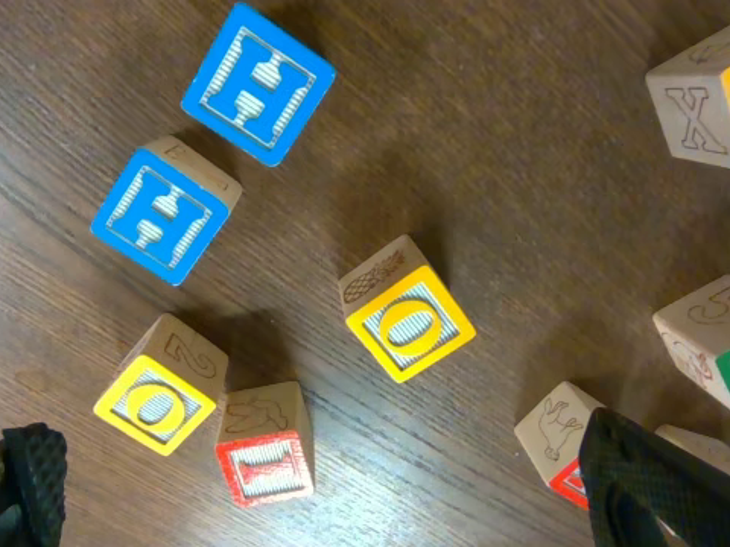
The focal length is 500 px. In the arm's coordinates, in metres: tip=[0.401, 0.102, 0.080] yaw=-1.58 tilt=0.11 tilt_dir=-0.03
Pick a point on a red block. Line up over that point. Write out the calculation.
Red block: pixel (558, 447)
Where the gripper would land: (305, 284)
Gap right in the picture ≈ 0.093 m
Gap up in the picture ≈ -0.055 m
Picture right, in the arm's axes = (cos(yaw), sin(yaw)) = (cos(-1.58), sin(-1.58)) = (-0.009, -1.000)
Picture up, in the arm's axes = (-sin(yaw), cos(yaw)) = (1.000, -0.009)
Move = gap right × picture right + gap up × picture up = 0.093 × (-0.009, -1.000) + (-0.055) × (1.000, -0.009) = (-0.056, -0.093) m
New position = tip + move = (0.401, 0.102) + (-0.056, -0.093) = (0.345, 0.009) m
Length of the move = √((-0.056)² + (-0.093)²) = 0.109 m
Lined up already (within 0.02 m)? 0.109 ≥ 0.02, so no
